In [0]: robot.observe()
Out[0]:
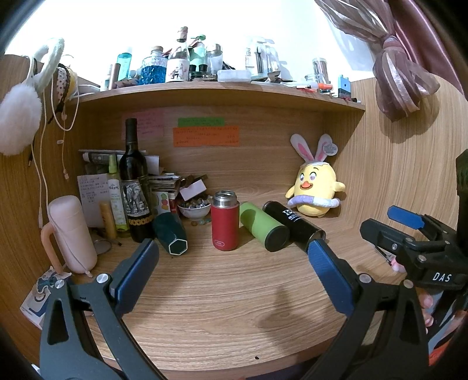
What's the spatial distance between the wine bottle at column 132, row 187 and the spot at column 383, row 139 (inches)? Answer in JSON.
{"value_in": 24.5}
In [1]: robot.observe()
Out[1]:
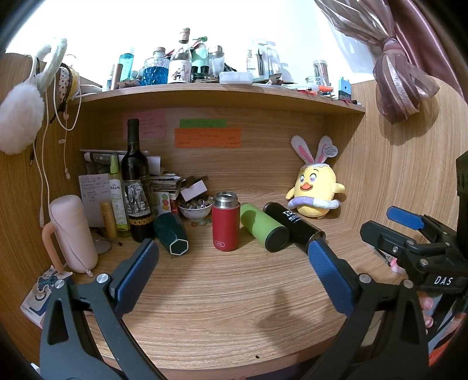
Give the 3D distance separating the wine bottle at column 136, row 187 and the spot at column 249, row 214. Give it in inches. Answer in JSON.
{"value_in": 11.3}
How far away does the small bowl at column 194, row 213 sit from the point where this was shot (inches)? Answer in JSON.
{"value_in": 19.5}
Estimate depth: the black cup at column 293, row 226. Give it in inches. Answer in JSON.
{"value_in": 15.7}
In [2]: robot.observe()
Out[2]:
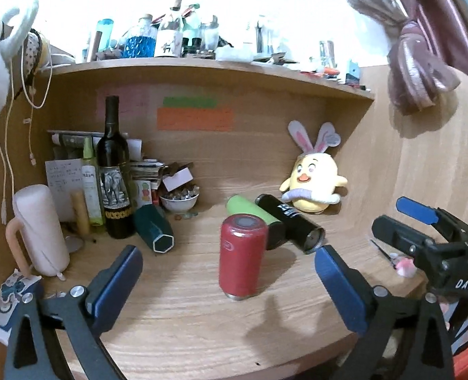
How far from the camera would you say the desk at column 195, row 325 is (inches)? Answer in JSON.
{"value_in": 9.3}
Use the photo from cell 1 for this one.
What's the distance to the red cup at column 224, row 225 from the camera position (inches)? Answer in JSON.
{"value_in": 14.6}
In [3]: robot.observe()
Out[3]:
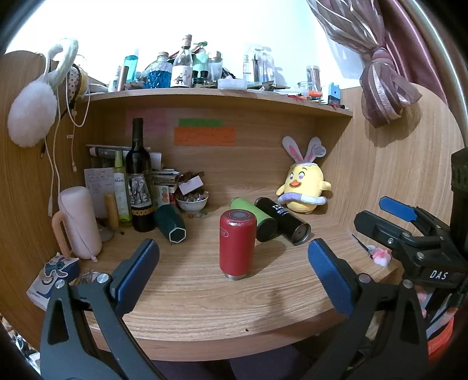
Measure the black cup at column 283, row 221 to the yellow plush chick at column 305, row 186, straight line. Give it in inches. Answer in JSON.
{"value_in": 7.1}
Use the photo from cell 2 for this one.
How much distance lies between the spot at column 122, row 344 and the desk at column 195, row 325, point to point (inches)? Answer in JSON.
{"value_in": 4.1}
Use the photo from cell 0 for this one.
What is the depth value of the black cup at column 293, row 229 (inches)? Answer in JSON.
{"value_in": 15.4}
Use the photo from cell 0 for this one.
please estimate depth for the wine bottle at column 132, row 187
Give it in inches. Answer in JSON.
{"value_in": 13.9}
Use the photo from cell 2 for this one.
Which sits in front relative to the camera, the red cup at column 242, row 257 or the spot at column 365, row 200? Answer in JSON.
{"value": "red cup at column 242, row 257"}
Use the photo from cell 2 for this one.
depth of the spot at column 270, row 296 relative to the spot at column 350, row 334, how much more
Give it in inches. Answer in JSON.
{"value_in": 3.5}
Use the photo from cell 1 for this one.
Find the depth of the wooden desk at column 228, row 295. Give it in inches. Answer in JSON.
{"value_in": 10.5}
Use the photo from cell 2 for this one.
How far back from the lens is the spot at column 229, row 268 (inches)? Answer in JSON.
{"value_in": 10.2}
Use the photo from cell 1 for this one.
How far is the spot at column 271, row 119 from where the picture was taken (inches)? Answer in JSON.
{"value_in": 22.2}
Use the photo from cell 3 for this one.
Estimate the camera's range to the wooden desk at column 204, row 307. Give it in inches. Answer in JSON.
{"value_in": 9.5}
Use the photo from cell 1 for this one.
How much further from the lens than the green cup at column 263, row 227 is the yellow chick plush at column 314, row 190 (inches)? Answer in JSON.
{"value_in": 4.5}
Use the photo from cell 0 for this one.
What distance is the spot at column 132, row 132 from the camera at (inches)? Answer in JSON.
{"value_in": 13.4}
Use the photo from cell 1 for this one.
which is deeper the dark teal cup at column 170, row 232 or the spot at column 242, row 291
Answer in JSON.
{"value": "dark teal cup at column 170, row 232"}
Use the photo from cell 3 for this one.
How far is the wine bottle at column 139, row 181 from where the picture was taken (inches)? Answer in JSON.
{"value_in": 15.6}
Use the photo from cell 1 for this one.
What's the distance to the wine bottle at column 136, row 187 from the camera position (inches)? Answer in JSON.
{"value_in": 14.1}
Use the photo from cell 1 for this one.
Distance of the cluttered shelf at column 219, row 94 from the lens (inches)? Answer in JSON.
{"value_in": 13.7}
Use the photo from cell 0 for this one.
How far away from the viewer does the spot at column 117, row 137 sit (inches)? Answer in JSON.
{"value_in": 19.0}
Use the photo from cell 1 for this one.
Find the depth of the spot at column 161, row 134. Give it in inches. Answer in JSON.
{"value_in": 20.3}
